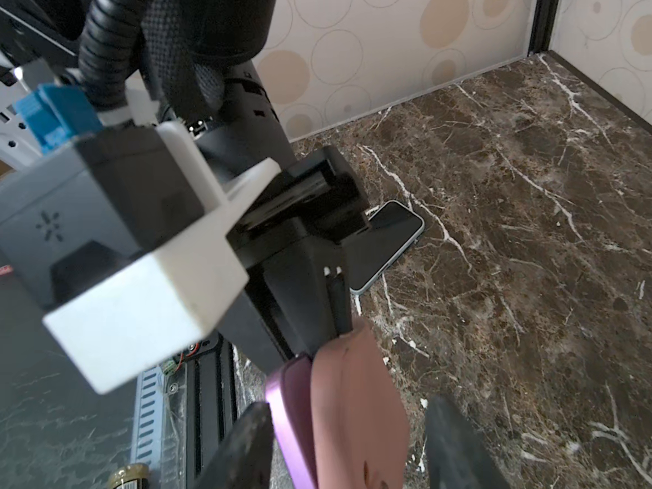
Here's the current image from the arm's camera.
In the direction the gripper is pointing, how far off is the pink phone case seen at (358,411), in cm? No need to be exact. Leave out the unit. 2
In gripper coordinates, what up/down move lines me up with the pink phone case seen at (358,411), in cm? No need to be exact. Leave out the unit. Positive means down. 3
